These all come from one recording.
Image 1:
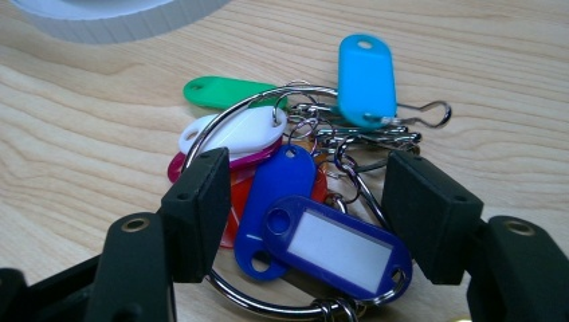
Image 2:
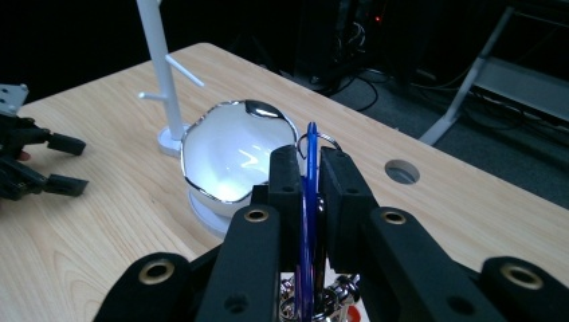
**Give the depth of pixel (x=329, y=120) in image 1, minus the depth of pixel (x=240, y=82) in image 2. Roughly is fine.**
-449 millimeters.

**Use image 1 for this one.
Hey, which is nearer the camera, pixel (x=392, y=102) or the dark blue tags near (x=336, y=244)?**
The dark blue tags near (x=336, y=244).

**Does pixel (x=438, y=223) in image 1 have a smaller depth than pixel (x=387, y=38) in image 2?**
Yes.

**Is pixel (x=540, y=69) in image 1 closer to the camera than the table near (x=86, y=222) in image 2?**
Yes.

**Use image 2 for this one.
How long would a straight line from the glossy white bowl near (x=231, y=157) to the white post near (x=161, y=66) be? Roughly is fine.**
137 millimeters.

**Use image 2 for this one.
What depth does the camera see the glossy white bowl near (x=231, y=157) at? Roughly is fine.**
353 millimeters.

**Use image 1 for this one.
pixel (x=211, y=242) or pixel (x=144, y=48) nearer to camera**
Pixel (x=211, y=242).

